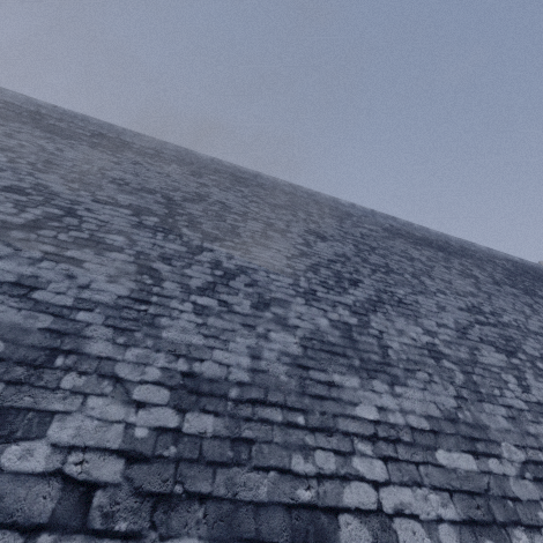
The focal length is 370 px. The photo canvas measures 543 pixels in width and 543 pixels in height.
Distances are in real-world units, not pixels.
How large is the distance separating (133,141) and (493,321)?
907 centimetres

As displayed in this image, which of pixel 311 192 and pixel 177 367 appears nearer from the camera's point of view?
pixel 177 367

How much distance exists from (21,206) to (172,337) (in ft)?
10.6

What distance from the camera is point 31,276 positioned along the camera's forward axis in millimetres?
4421

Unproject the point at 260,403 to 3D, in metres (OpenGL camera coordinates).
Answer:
(-0.11, -1.42, -3.84)

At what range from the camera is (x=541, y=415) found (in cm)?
509

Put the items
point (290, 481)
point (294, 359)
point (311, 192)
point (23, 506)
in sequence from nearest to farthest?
point (23, 506) < point (290, 481) < point (294, 359) < point (311, 192)

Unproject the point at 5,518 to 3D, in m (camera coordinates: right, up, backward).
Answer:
(-1.77, -1.65, -2.47)

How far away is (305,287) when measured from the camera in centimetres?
603

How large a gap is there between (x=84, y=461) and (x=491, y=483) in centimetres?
415

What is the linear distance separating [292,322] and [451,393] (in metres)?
2.44

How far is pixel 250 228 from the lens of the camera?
24.1ft

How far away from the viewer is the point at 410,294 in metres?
7.00

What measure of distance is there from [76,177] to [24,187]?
1011 mm

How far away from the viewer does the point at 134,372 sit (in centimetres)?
373

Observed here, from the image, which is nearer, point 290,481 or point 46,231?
point 290,481

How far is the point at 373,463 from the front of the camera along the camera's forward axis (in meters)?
3.61

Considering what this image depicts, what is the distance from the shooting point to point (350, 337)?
5.26 m

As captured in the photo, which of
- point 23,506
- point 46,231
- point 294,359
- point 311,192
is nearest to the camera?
point 23,506

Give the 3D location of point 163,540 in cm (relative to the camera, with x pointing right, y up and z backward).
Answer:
(-78, -195, -258)

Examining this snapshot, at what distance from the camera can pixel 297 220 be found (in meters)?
8.54

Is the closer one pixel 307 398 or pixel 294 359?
pixel 307 398

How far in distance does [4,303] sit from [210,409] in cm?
239
